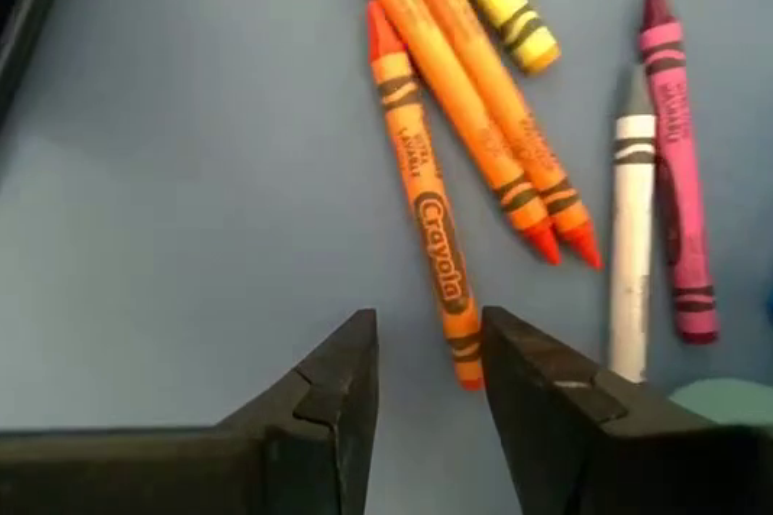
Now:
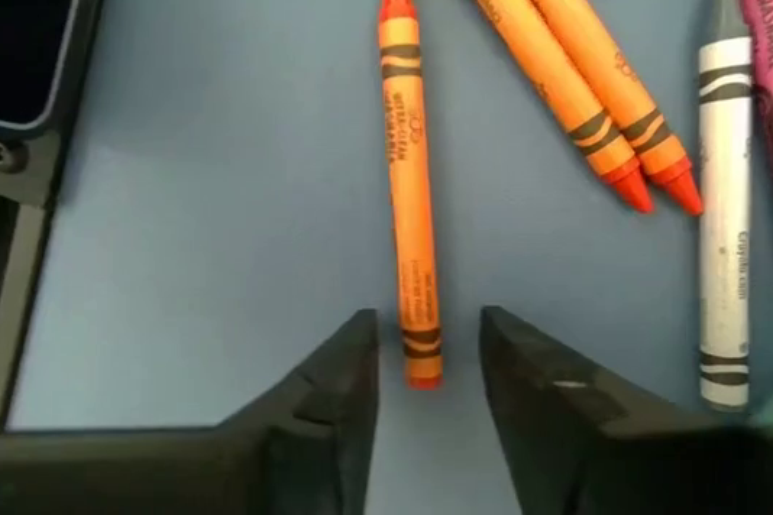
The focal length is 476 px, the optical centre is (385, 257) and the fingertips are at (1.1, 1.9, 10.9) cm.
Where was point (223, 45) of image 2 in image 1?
[193, 53]
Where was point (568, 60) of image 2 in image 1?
[496, 128]
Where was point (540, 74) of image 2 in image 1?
[472, 139]
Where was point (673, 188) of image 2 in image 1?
[578, 245]
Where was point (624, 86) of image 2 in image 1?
[541, 158]
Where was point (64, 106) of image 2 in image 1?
[3, 90]
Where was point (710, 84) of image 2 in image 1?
[624, 150]
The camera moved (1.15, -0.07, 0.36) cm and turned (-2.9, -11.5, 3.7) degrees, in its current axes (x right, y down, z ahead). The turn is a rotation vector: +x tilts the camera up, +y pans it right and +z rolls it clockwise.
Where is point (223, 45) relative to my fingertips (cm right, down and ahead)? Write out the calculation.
Same point in image 1: (193, 53)
Lens distortion: small
With the camera's turn undone = (193, 53) rotated by (2.9, 11.5, -3.7) degrees = (281, 47)
Shift in x = 281 - 223 = 58 px
Pixels from centre = 281 - 385 = -104 px
Depth = (focal length * move right - pixels from centre * move ahead) / shift = (476 * 1.15 - (-104) * 0.36) / 58 = (547.4 - (-37.44)) / 58 = 584.84 / 58 = 10.1 cm
Right of the camera = (x - centre x) * depth / focal length = (223 - 385) * 10.1 / 476 = -3.4 cm
Down from the camera = (y - centre y) * depth / focal length = (45 - 257) * 10.1 / 476 = -4.5 cm
Offset = (right, down, depth) - fingertips = (-3.4, -4.5, 10.1) - (1.1, 1.9, 10.9) = (-4.5, -6.4, -0.8) cm
Would the fingertips close on that exact spot? no
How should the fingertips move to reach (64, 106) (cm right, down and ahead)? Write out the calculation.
Same point in image 1: (3, 90)
Lens distortion: small
With the camera's turn undone = (3, 90) rotated by (2.9, 11.5, -3.7) degrees = (126, 105)
Shift in x = 126 - 64 = 62 px
Pixels from centre = 126 - 385 = -259 px
Depth = (focal length * move right - pixels from centre * move ahead) / shift = (476 * 1.15 - (-259) * 0.36) / 62 = (547.4 - (-93.24)) / 62 = 640.64 / 62 = 10.3 cm
Right of the camera: about -7.1 cm
Down from the camera: about -3.3 cm
Offset = (right, down, depth) - fingertips = (-7.1, -3.3, 10.3) - (1.1, 1.9, 10.9) = (-8.2, -5.2, -0.6) cm
Would the fingertips close on that exact spot? no
